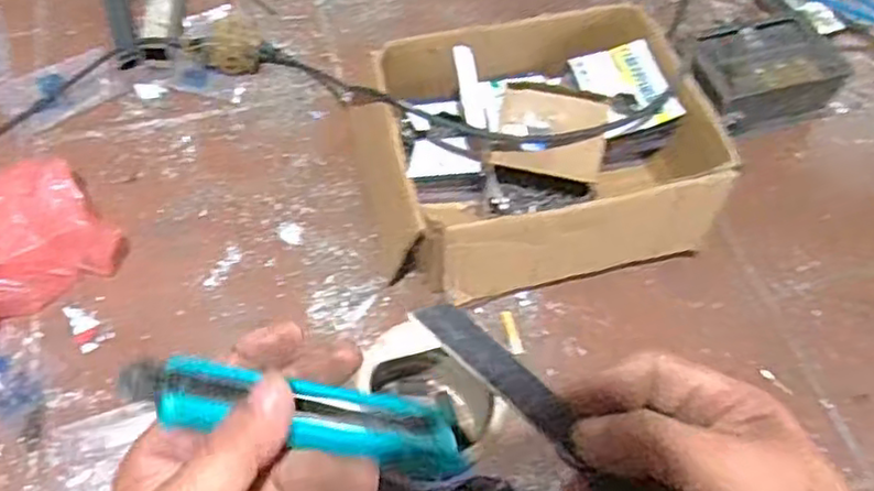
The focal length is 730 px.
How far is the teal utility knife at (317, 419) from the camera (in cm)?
30.9
